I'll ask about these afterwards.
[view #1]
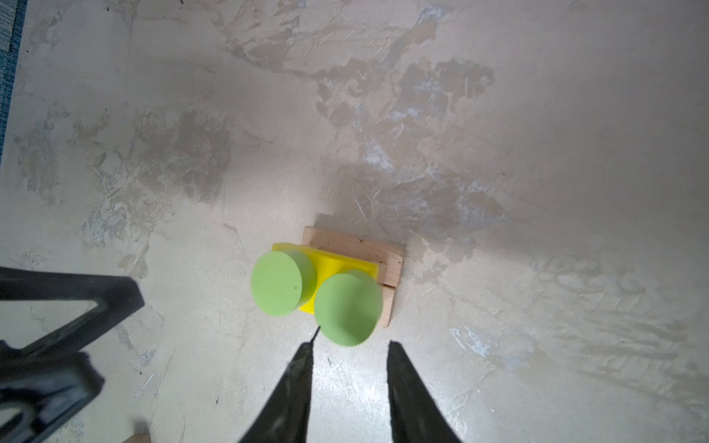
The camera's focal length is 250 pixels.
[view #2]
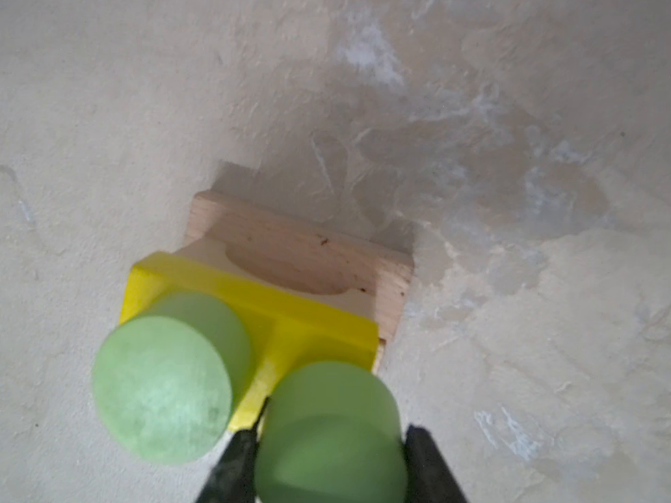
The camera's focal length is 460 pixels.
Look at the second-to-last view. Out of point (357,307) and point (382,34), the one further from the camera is point (382,34).
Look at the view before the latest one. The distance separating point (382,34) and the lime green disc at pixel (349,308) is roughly 187 mm.
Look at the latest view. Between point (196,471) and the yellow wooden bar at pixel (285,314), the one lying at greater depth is point (196,471).
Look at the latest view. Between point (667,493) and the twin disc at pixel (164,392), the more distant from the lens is point (667,493).
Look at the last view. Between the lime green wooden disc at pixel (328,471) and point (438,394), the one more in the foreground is the lime green wooden disc at pixel (328,471).
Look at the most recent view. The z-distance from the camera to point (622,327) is 159 mm.
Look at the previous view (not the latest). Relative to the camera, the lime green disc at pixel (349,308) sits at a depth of 110 mm.
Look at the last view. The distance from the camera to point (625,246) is 153 mm.
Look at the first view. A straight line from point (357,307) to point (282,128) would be 163 mm long.
